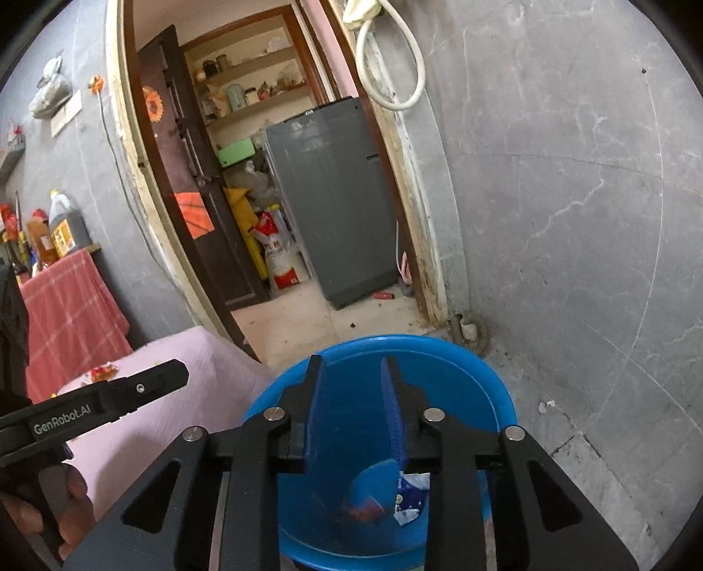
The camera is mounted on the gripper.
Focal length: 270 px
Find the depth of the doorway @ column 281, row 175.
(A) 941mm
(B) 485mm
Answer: (A)
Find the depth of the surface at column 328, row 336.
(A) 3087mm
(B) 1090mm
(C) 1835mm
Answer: (B)
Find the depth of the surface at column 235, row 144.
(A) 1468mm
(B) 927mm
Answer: (A)
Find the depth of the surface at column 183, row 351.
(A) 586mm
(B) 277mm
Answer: (B)
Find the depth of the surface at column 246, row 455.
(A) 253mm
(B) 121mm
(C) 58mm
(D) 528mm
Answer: (C)
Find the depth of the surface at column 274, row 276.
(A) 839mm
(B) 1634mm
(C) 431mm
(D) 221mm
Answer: (B)
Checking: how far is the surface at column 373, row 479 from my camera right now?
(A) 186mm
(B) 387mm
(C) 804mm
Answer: (B)
